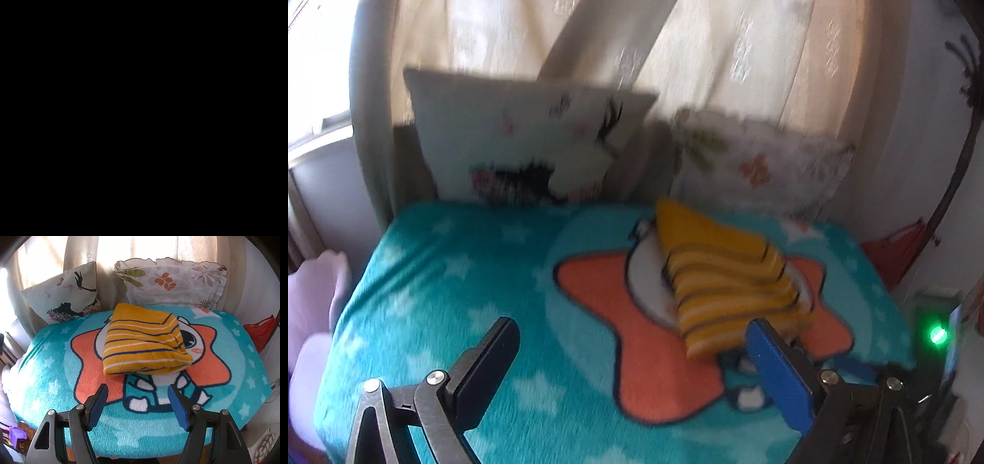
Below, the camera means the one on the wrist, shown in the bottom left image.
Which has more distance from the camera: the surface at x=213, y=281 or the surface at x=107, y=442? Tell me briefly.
Probably the surface at x=213, y=281.
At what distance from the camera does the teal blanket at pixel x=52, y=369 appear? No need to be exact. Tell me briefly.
0.27 meters from the camera.
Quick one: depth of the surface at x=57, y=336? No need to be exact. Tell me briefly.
Close to 0.37 meters.
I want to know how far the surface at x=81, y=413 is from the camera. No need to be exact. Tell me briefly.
0.07 meters from the camera.
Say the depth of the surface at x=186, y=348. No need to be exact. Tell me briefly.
Looks like 0.29 meters.
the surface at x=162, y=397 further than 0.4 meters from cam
No
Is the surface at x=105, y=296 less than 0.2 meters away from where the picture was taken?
No
